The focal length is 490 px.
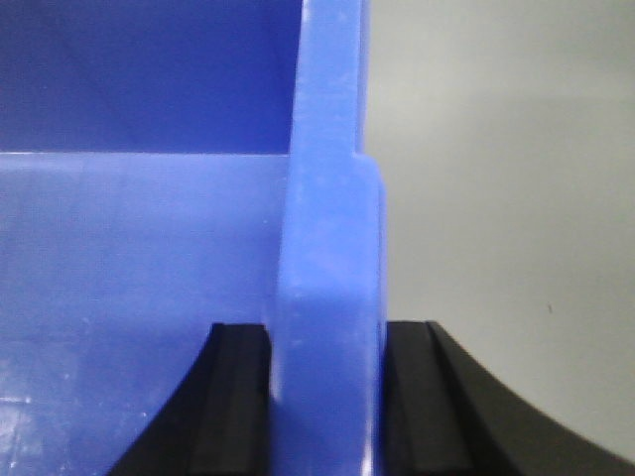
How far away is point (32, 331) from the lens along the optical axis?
0.28 meters

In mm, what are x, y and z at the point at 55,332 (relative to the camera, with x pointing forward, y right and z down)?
(281, -149, 62)

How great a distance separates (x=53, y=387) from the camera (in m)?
0.27

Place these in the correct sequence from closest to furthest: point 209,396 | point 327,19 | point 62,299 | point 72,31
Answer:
point 209,396
point 327,19
point 72,31
point 62,299

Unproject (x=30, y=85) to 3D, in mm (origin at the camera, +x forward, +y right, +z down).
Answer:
(263, -152, -73)

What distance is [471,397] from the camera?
0.08 m

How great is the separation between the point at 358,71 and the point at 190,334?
0.656ft

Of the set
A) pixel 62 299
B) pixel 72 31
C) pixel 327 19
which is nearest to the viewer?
pixel 327 19

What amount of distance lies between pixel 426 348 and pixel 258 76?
0.607 ft

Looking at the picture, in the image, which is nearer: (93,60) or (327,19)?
(327,19)

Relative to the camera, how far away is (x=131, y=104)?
276mm

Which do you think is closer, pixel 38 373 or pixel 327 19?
pixel 327 19

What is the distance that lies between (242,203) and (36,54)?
13.1 centimetres

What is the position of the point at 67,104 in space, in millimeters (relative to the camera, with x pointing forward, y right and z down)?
(277, -140, -66)

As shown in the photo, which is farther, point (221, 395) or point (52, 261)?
point (52, 261)

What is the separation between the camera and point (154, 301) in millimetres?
284

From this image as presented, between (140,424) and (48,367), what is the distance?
63 mm

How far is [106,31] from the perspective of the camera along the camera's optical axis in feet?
0.75

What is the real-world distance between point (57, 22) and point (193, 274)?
14.5 centimetres

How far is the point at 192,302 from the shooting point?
28.2 centimetres

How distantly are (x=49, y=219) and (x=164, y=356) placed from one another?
119 mm

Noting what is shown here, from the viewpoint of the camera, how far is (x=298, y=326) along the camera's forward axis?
9.5 cm

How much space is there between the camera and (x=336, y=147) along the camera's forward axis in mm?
111
